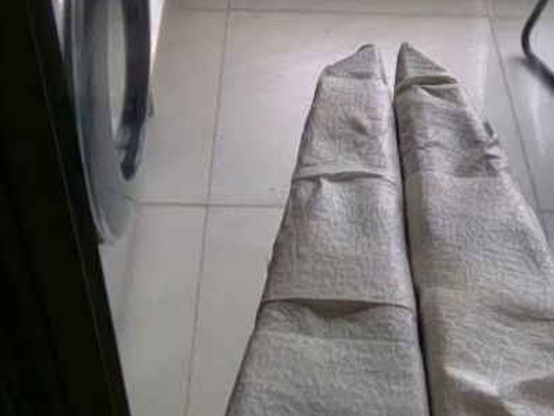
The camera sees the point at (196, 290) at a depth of 143 centimetres.
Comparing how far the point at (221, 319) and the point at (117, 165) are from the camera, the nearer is the point at (117, 165).
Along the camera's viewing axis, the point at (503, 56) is 180 centimetres out.
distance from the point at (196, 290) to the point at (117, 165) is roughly 39 centimetres
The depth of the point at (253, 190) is 157 centimetres.
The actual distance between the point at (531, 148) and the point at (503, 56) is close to 26 centimetres.
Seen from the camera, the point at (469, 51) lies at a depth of 181 centimetres.
